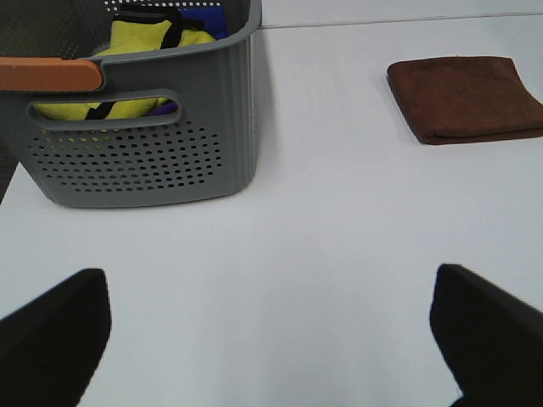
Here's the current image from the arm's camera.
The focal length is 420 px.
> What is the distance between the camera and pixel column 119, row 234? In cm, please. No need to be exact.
42 cm.
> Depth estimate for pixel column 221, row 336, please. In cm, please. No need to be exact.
35 cm.
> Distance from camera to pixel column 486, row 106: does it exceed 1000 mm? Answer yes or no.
No.
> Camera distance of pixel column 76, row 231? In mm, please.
420 mm.
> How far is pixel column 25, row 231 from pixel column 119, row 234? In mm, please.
94 mm.
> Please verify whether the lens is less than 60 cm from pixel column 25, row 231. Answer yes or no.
Yes.
